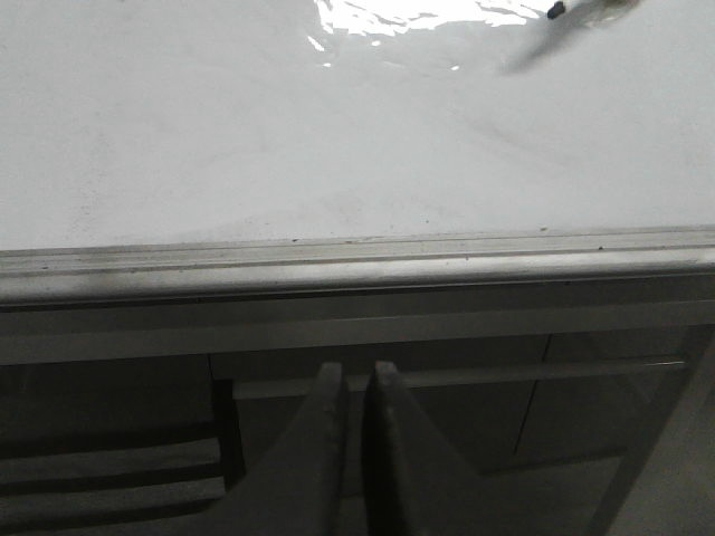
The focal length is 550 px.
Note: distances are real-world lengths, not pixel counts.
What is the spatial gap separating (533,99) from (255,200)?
0.421 feet

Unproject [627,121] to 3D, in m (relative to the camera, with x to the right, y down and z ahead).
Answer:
(0.119, -0.055, 0.245)

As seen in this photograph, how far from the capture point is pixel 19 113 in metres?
0.221

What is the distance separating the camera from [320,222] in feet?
0.741

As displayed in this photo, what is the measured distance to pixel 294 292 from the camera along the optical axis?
21.2 centimetres

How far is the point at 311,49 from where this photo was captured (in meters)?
0.235

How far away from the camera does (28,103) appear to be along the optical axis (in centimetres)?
22.1

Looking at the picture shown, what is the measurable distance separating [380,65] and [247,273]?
10.6cm

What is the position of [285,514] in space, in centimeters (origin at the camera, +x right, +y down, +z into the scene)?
(-0.8, 3.1, 6.4)

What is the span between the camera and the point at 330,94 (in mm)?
233

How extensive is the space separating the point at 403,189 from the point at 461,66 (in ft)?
0.201

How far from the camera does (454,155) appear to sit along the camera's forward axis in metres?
0.235

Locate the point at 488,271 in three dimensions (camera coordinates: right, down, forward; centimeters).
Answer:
(5.2, 1.0, 21.9)

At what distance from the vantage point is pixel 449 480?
0.238ft

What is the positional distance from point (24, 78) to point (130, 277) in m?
0.094

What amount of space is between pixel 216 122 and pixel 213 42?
1.35 inches

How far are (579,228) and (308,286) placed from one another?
118mm

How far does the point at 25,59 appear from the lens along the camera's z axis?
8.80 inches

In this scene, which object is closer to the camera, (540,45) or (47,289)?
(47,289)
